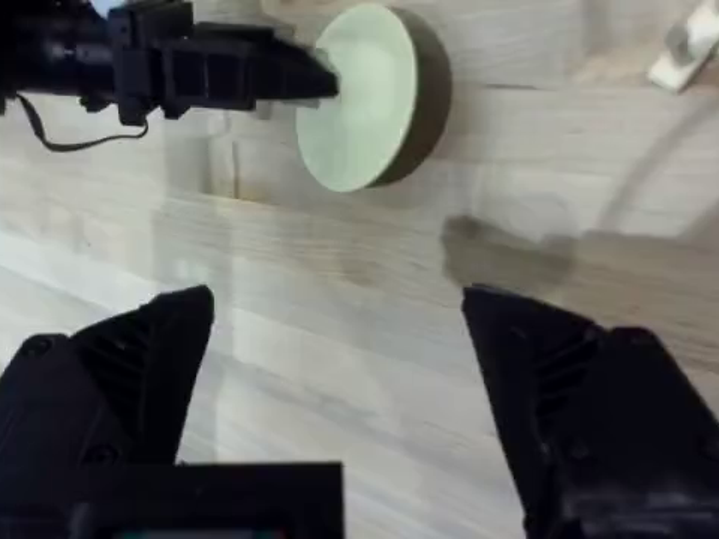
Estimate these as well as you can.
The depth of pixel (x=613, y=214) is 294 millimeters.
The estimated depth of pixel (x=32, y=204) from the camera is 614 millimeters.
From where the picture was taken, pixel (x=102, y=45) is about 319 millimeters away.
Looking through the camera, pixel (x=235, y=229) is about 444 millimeters away.
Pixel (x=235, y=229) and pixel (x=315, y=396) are 148 millimeters apart.
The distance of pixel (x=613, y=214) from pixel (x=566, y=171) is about 33 millimeters.
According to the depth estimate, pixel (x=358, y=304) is 391 millimeters from the camera.
